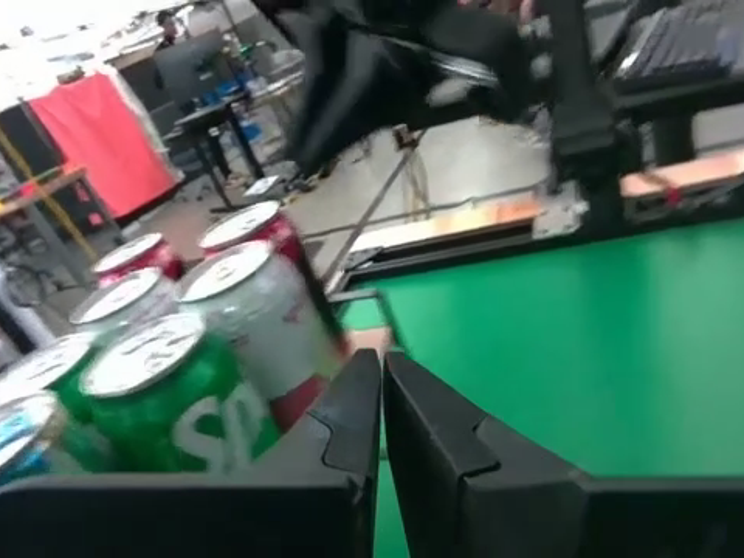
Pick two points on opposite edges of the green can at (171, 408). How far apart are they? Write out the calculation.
Actual size ~ 5.5 cm
Opposite edges: (115, 444), (237, 368)
Size in pixels = sqrt((237 - 115)**2 + (444 - 368)**2) = 144 px
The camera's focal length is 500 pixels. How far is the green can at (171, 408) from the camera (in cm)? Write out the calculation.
Distance = focal length * actual size / size in pixels = 500 * 5.5 / 144 = 19.1 cm
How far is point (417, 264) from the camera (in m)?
0.739
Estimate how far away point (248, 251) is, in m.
0.268
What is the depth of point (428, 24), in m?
0.228
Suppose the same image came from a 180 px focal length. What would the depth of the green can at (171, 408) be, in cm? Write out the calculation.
Distance = focal length * actual size / size in pixels = 180 * 5.5 / 144 = 6.9 cm
